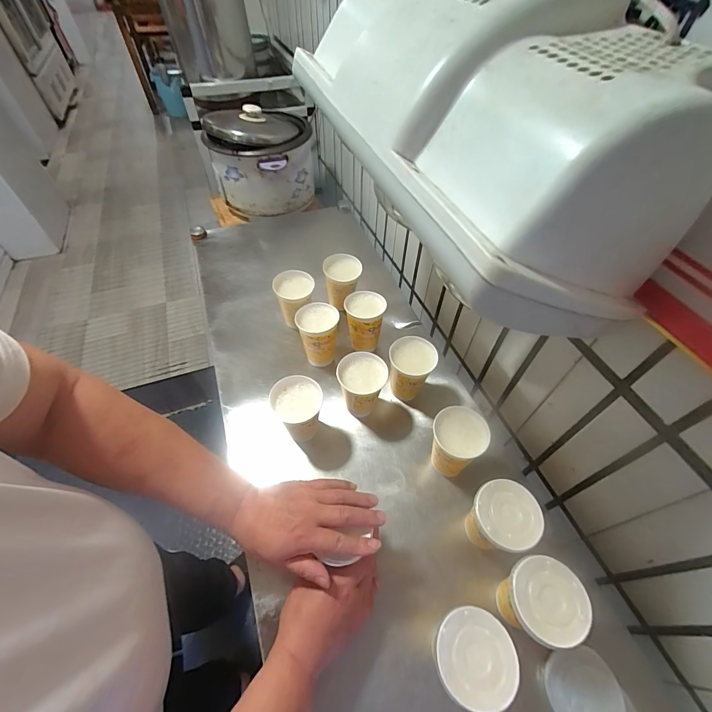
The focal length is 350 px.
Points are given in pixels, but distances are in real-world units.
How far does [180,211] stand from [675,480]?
7.163ft

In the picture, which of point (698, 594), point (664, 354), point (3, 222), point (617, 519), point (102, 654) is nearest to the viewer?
point (102, 654)

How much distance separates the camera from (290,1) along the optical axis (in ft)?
3.703

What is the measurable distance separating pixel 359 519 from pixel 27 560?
275 mm

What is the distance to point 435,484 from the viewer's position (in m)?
0.551

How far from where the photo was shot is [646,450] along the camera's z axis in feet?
1.300

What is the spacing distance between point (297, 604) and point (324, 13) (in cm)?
136.1

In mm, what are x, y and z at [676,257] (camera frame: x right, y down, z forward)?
(275, -85, 296)

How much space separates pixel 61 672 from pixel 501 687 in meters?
0.351

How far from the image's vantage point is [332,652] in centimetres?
36.8

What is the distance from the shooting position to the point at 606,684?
39.4 centimetres

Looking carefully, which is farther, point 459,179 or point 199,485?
point 199,485

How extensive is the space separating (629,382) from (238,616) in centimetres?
116.8

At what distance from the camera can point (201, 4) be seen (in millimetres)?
925

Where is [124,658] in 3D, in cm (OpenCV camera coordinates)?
(-16.7, 21.8, 25.6)

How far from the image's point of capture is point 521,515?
0.416 m

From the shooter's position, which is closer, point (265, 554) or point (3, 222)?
point (265, 554)

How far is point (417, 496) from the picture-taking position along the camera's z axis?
541mm

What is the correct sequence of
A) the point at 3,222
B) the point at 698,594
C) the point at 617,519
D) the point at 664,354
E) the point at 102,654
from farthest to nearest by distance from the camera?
the point at 3,222, the point at 617,519, the point at 698,594, the point at 664,354, the point at 102,654

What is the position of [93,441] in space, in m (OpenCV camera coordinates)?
(-0.249, 0.081, 0.334)

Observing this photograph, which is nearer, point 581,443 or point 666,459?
point 666,459

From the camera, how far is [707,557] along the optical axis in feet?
1.182

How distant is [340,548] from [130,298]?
60.48 inches
